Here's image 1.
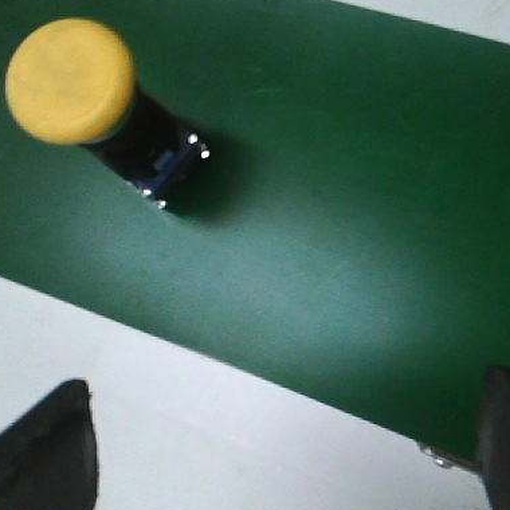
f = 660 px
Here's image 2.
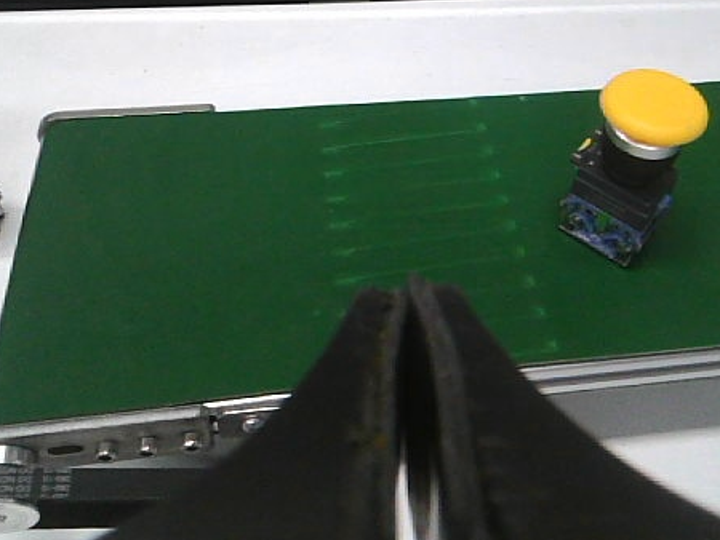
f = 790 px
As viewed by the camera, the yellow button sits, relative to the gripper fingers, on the right.
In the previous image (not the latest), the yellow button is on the left.
